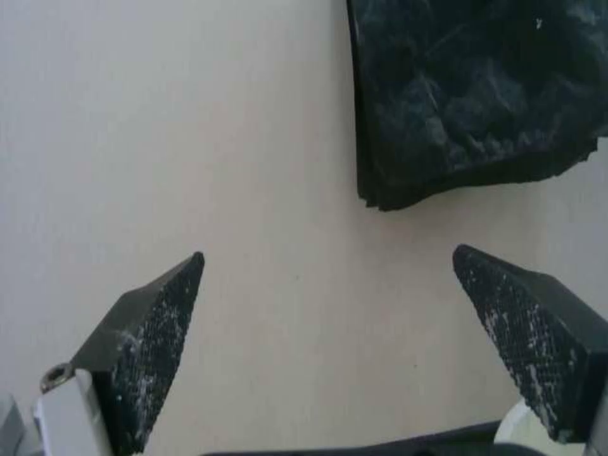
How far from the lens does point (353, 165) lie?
483 millimetres

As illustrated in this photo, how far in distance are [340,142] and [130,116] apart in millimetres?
317

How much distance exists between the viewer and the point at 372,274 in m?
0.517

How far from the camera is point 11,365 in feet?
1.668

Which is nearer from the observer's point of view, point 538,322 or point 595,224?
point 538,322

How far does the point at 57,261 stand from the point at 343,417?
0.524m

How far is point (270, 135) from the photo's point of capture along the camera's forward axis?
18.48 inches

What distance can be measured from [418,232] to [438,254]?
1.89 inches

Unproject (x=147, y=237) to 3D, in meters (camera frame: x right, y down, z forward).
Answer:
(-0.253, 0.008, 0.493)

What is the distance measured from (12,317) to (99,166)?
0.245 meters

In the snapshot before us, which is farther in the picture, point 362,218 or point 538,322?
point 362,218

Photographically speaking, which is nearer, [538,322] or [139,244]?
[538,322]

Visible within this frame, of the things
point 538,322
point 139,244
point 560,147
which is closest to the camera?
point 538,322

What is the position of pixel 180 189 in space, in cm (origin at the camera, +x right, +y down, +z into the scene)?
(-19.3, -5.0, 48.0)

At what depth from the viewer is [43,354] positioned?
513mm

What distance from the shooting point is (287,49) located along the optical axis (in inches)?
17.56

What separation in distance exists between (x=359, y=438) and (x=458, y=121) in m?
0.442

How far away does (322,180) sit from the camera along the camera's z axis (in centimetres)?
48.5

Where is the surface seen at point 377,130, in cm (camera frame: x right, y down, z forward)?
(9.7, -10.0, 40.5)

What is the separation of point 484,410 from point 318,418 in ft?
1.016

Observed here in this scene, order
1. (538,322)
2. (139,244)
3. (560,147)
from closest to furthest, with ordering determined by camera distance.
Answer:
(538,322), (560,147), (139,244)

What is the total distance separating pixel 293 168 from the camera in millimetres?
481

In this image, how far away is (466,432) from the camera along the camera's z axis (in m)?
0.558
